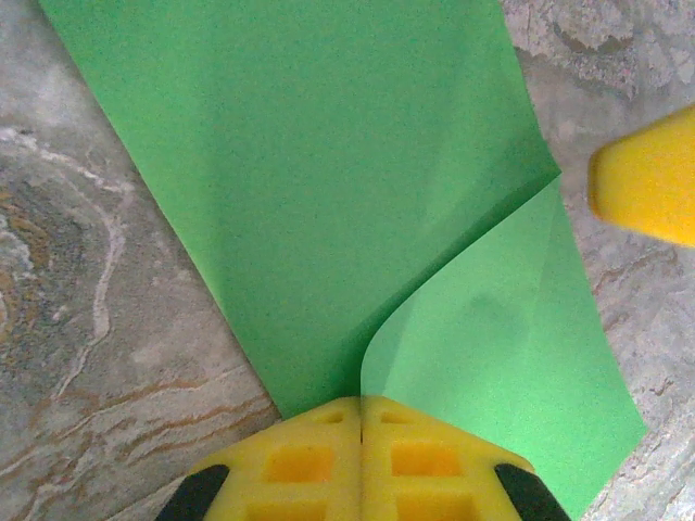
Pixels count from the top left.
What's the range from the camera to pixel x=420, y=195? Round it.
Answer: 10 centimeters.
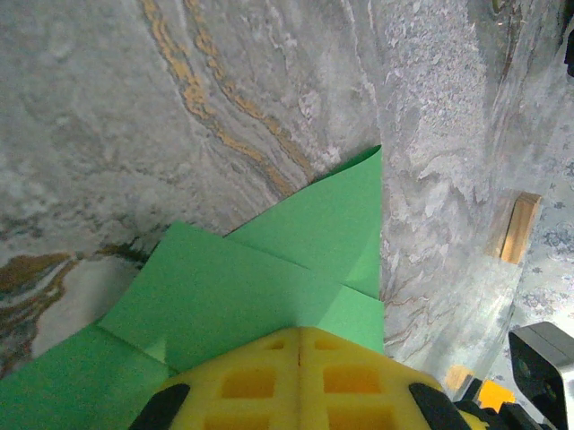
What's the range from the camera to pixel x=135, y=326? Round it.
Answer: 6 centimeters.
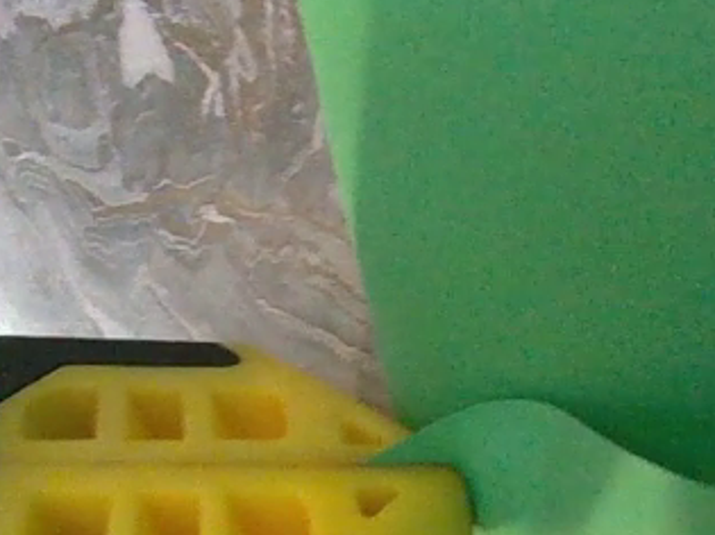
What's the range from the camera to pixel x=30, y=524? Round it.
Answer: 10 centimeters.
